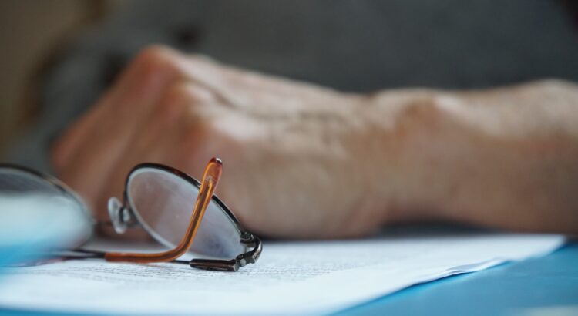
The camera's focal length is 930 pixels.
Next: the point at [552, 94] or the eyeglass lens at [176, 212], which is closer to the camera?
A: the eyeglass lens at [176, 212] B: the point at [552, 94]
Answer: A
How far is the eyeglass lens at [176, 212] from the point at [316, 142]?
A: 7.4 cm B: 11.3 cm
Answer: A
Judging from the image, how far is the point at [257, 205] from the point at [566, 121]?
A: 24.6 cm B: 34.6 cm C: 17.4 cm D: 12.3 cm
Answer: D
depth from camera for the point at [566, 121]
A: 59.2 cm B: 35.9 cm C: 21.8 cm D: 13.2 cm
Answer: B
Tell me the distance from the viewpoint to the point at [257, 205].
A: 34.5 cm B: 17.7 cm
Answer: A
